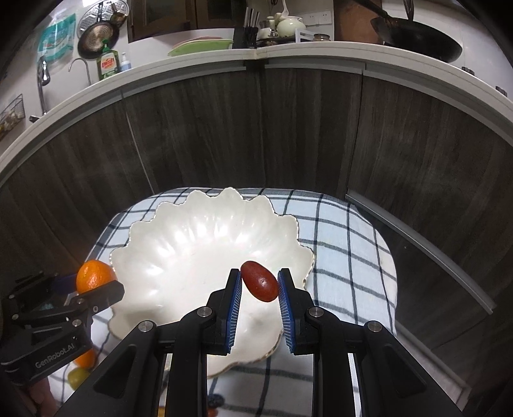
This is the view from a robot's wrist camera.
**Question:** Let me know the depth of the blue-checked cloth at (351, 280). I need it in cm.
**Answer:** 25.9 cm

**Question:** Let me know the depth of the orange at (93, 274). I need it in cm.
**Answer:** 11.7 cm

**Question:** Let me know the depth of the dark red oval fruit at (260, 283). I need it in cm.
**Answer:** 11.0 cm

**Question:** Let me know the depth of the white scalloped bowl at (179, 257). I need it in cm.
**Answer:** 30.8 cm

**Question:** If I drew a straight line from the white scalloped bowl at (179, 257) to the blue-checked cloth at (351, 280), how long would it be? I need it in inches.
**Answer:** 10.9 in

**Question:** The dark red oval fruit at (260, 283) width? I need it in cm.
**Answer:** 1.7 cm

